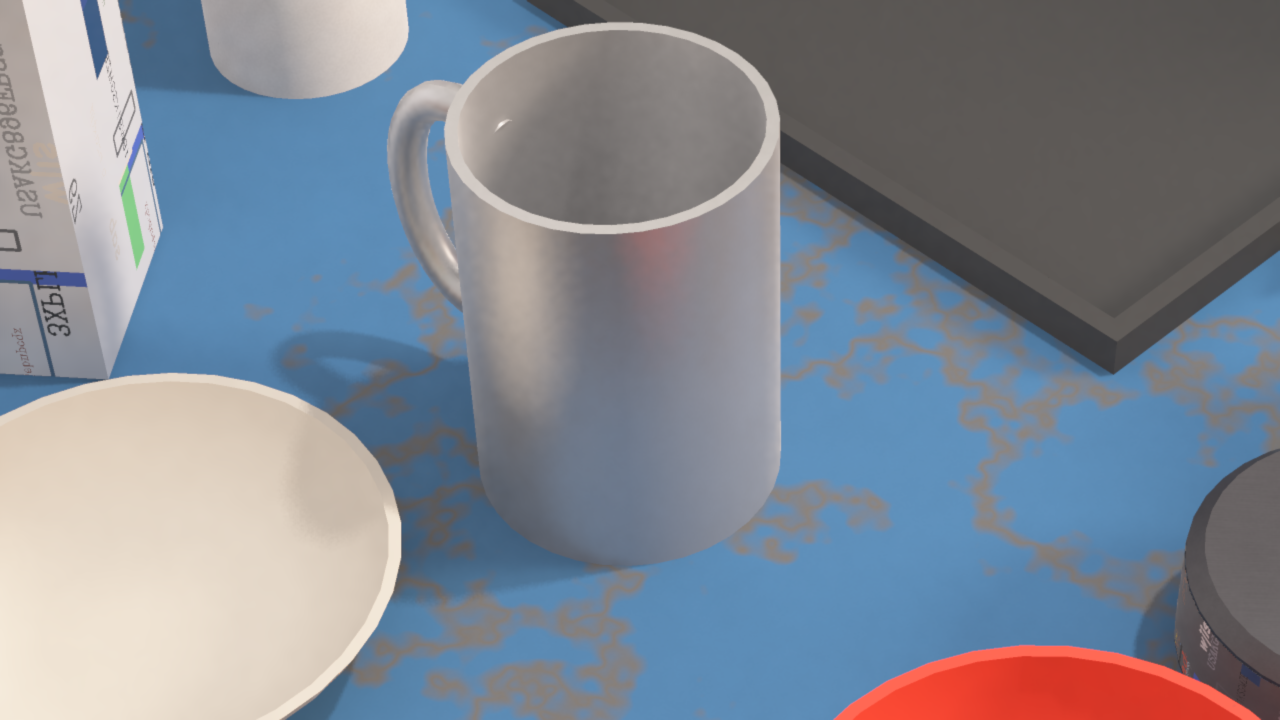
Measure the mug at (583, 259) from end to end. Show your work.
True span ≈ 13.1 cm
Endpoints: (582, 25), (585, 561)
Apparent span = sqrt((585 - 582)^2 + (561 - 25)^2) = 536 px
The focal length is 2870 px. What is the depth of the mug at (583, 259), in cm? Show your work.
Depth = focal length * true span / apparent span = 2870 * 13.1 / 536 = 70.1 cm
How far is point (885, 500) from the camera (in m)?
0.716
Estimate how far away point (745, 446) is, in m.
0.694
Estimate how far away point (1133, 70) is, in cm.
83.3
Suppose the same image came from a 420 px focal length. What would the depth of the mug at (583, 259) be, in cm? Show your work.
Depth = focal length * true span / apparent span = 420 * 13.1 / 536 = 10.3 cm
